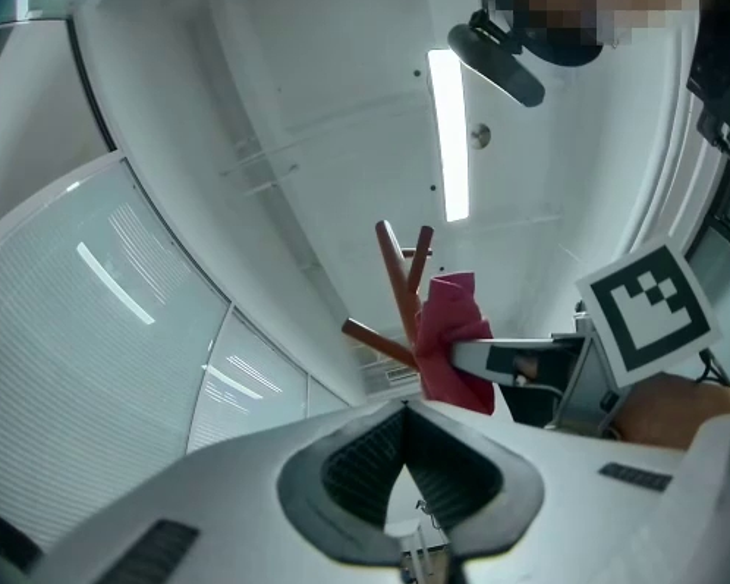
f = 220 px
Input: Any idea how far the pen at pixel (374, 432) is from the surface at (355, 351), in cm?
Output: Not in the image.
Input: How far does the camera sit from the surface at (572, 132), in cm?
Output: 116
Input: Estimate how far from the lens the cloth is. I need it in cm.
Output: 18
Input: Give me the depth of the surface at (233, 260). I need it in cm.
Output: 144
